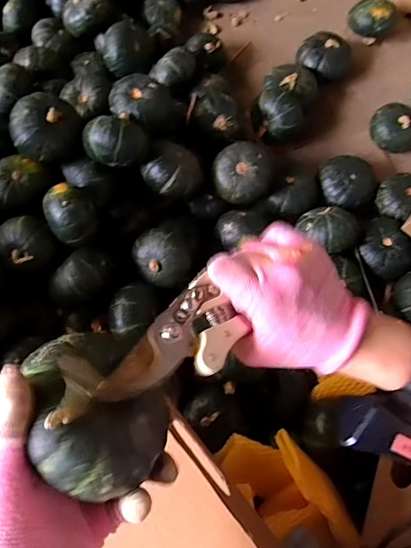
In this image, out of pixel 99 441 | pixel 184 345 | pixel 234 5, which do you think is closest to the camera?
pixel 99 441

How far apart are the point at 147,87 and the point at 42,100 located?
0.139 metres

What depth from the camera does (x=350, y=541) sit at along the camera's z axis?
45.1 cm

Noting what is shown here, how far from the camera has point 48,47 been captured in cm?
68.3

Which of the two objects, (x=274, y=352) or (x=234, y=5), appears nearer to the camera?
(x=274, y=352)

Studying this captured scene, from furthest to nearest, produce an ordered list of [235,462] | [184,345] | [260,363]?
[235,462], [260,363], [184,345]

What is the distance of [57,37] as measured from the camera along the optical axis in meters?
0.694

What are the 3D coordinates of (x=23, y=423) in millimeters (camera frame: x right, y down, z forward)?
(-96, 79, 228)

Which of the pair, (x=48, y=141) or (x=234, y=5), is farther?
(x=234, y=5)

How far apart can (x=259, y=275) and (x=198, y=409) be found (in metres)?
0.276

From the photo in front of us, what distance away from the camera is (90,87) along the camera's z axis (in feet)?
2.016

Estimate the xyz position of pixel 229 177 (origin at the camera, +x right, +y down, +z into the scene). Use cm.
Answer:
(3.4, -13.7, 60.3)

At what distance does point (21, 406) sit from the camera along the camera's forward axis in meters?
0.226

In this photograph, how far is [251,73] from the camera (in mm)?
769

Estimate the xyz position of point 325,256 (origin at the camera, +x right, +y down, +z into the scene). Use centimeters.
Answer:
(8.3, -1.3, 30.2)

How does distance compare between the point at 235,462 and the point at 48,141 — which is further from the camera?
the point at 48,141

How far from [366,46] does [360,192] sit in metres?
0.311

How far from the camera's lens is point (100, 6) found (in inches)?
26.48

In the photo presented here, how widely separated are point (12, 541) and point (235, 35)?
82.5cm

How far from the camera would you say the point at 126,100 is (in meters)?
0.564

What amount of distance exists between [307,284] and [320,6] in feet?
2.390

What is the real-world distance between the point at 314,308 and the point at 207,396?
26.5 centimetres

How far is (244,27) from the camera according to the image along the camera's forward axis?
0.785 metres
